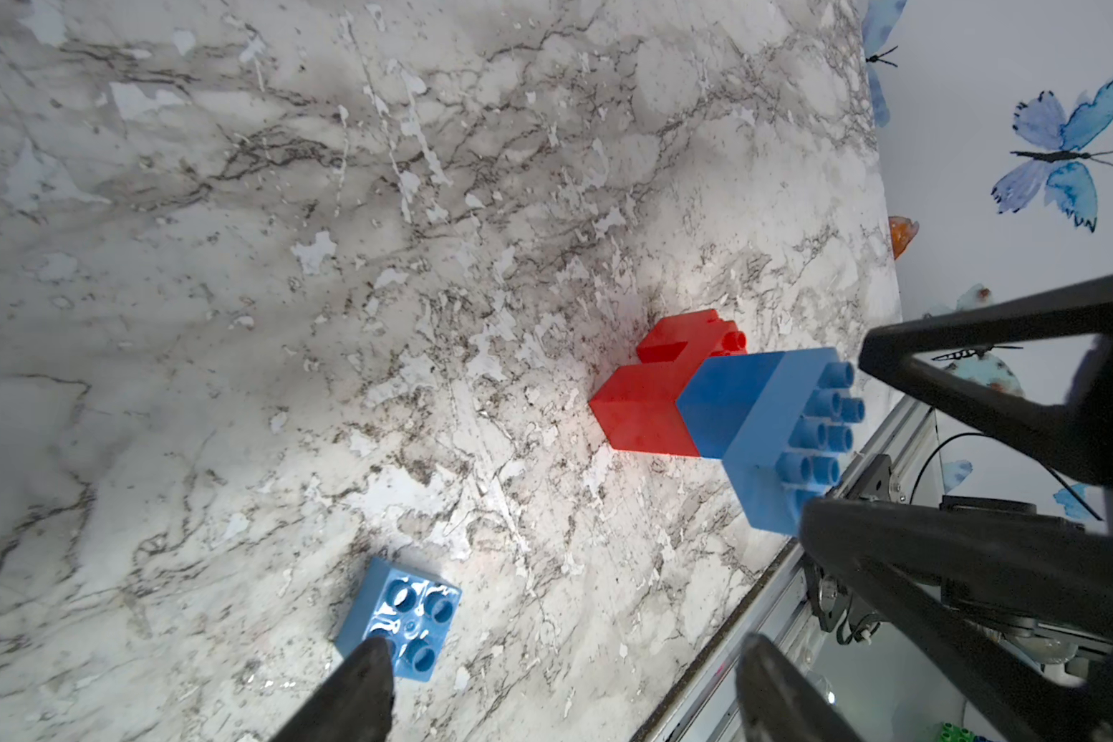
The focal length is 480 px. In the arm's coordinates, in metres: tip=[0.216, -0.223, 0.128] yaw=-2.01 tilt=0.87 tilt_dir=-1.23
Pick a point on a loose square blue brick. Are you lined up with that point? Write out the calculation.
Loose square blue brick: at (403, 617)
Where the gripper would land if lowered straight down: (359, 546)
Error right in the picture ≈ 0.010 m
Error up in the picture ≈ -0.022 m
Picture right, in the arm's axes = (cos(yaw), sin(yaw)) = (cos(-2.01), sin(-2.01)) = (-0.425, -0.905)
Picture up, in the arm's axes = (-sin(yaw), cos(yaw)) = (0.905, -0.425)
Move = error right × picture right + error up × picture up = 0.010 × (-0.425, -0.905) + (-0.022) × (0.905, -0.425) = (-0.024, 0.000) m
New position = tip + move = (0.216, -0.223) + (-0.024, 0.000) = (0.192, -0.223) m
Distance to move = √((-0.024)² + 0.000²) = 0.024 m
Lined up (within 0.02 m)? 0.024 ≥ 0.02, so no
